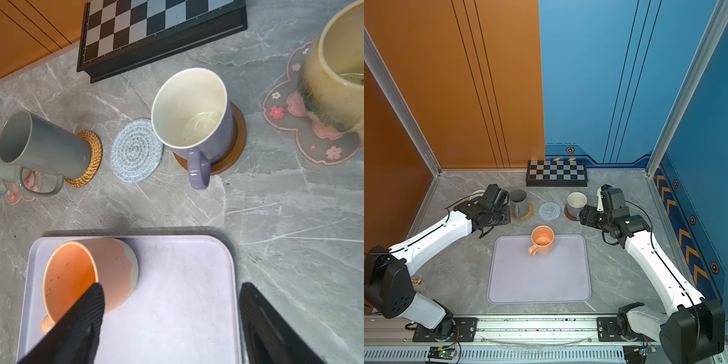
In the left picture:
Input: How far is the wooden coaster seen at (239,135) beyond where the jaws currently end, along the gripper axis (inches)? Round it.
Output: For the fingertips to be even with the wooden coaster seen at (239,135), the arm must advance 8 inches.
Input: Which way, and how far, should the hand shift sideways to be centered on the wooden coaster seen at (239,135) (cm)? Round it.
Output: Laterally, the wooden coaster seen at (239,135) lies away from the gripper tips by 10 centimeters to the right.
